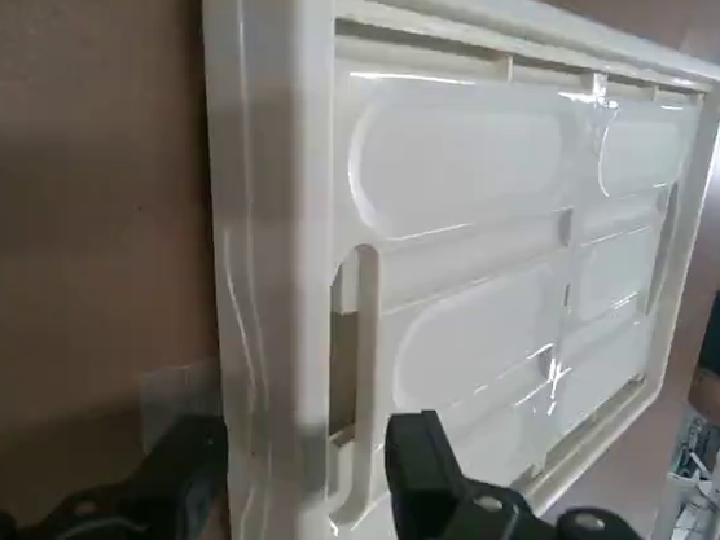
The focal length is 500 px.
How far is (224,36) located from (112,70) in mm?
32

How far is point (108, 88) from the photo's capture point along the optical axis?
132 millimetres

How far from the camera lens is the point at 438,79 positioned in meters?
0.177

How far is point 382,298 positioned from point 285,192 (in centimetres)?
6.8

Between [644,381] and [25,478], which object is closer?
[25,478]

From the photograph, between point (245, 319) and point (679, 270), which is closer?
point (245, 319)

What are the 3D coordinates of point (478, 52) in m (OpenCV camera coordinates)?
(0.044, -0.082, 0.189)

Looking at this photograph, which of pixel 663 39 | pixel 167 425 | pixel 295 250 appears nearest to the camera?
pixel 295 250

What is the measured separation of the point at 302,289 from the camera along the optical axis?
137 millimetres

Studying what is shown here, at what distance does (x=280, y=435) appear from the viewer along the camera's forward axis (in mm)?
155

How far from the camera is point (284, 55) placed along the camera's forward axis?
120 millimetres

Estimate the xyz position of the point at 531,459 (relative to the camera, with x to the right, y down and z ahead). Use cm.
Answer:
(10.8, 12.0, 31.9)

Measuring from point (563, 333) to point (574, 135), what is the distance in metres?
0.120

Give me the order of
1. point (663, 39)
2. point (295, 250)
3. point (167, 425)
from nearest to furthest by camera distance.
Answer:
point (295, 250)
point (167, 425)
point (663, 39)

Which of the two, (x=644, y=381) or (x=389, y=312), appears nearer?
(x=389, y=312)

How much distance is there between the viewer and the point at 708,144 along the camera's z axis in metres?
0.406

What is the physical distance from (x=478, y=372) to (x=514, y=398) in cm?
5.1

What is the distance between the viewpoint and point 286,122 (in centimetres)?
12.4

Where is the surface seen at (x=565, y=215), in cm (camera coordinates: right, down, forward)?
(11.1, -3.0, 27.6)

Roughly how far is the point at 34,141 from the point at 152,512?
95 millimetres

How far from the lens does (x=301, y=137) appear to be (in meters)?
0.124

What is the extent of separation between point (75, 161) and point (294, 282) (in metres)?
0.067

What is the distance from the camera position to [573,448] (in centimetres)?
35.9
